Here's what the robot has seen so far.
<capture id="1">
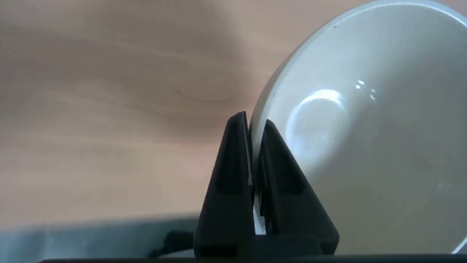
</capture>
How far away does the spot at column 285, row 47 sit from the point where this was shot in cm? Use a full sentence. Relative to the camera, the spot at column 285, row 47 sits at a depth of 28.3 centimetres.
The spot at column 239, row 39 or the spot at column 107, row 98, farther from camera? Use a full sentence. Looking at the spot at column 239, row 39 and the spot at column 107, row 98, the one further back is the spot at column 239, row 39.
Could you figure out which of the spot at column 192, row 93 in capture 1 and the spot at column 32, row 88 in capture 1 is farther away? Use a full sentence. Out of the spot at column 192, row 93 in capture 1 and the spot at column 32, row 88 in capture 1, the one further from the camera is the spot at column 192, row 93 in capture 1.
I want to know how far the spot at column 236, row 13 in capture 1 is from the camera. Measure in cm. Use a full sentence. Along the camera's viewing axis, the spot at column 236, row 13 in capture 1 is 25.5 centimetres out.
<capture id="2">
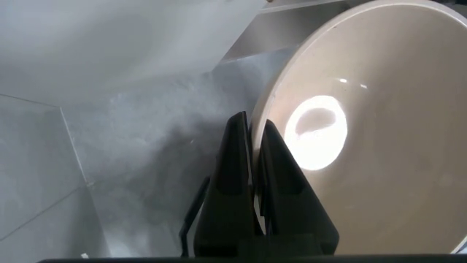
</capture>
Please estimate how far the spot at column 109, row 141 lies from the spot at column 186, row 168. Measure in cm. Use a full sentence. The distance from the spot at column 109, row 141 to the spot at column 186, row 168 is 24.7 centimetres.
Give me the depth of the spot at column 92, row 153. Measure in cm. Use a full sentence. The spot at column 92, row 153 has a depth from the camera of 69.4 centimetres.
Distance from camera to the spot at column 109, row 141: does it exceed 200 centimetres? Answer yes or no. no
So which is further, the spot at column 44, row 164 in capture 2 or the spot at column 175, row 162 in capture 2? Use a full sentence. Of the spot at column 44, row 164 in capture 2 and the spot at column 175, row 162 in capture 2, the one with the larger depth is the spot at column 175, row 162 in capture 2.
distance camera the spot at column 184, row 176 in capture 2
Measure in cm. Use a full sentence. The spot at column 184, row 176 in capture 2 appears at a camera distance of 78.4 centimetres.
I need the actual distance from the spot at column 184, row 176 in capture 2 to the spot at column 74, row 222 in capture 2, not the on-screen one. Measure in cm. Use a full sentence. From the spot at column 184, row 176 in capture 2 to the spot at column 74, row 222 in capture 2 it is 32.0 centimetres.
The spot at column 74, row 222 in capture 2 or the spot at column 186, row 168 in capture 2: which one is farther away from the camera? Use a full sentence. Seen from the camera, of the spot at column 74, row 222 in capture 2 and the spot at column 186, row 168 in capture 2 the further one is the spot at column 186, row 168 in capture 2.
